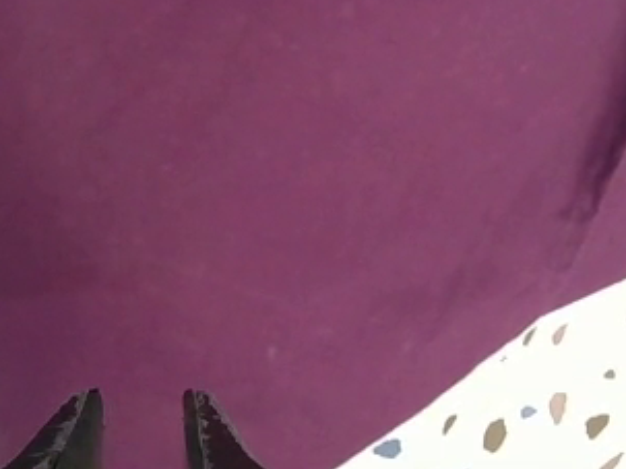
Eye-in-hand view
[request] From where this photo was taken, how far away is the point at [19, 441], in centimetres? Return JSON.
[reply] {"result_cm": 20.4}
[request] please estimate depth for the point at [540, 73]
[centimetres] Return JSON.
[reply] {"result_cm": 24.9}
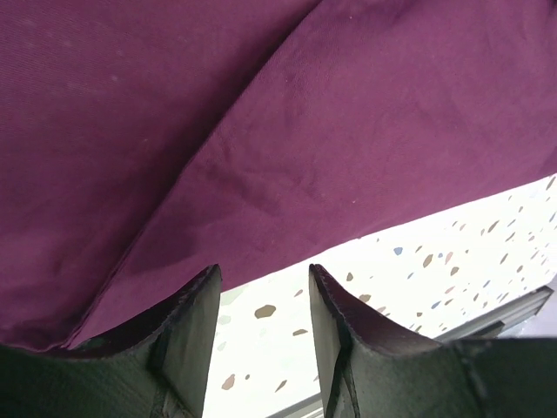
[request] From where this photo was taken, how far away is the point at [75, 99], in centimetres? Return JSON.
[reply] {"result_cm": 12.8}
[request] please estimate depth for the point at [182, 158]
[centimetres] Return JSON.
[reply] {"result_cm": 16.2}
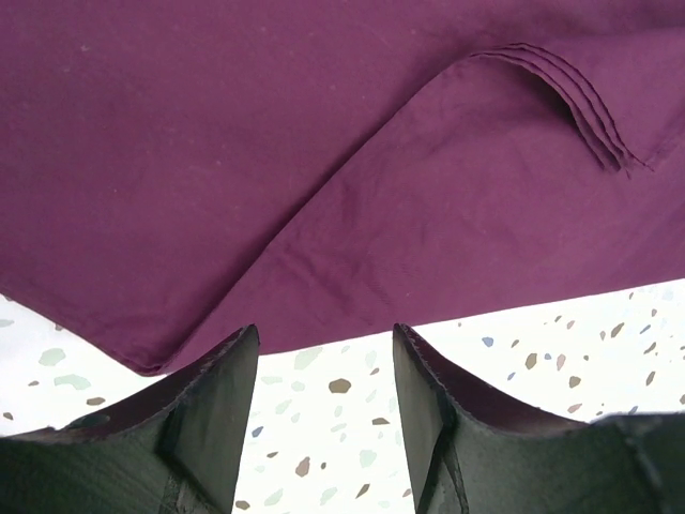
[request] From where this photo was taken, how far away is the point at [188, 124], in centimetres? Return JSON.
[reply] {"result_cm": 22.6}
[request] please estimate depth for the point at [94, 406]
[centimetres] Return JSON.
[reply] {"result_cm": 26.3}
